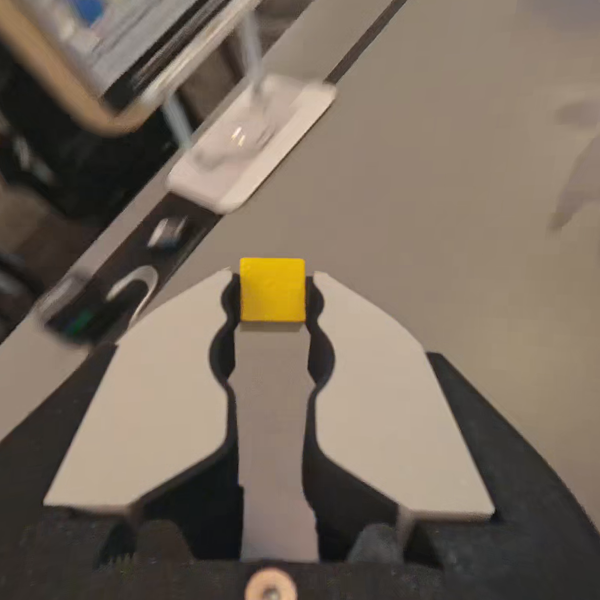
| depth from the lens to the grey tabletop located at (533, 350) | 33.7 cm |
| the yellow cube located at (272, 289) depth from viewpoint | 12.8 cm |
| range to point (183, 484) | 6.4 cm |
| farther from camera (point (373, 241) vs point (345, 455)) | Point (373, 241) |
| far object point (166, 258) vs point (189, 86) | Point (189, 86) |
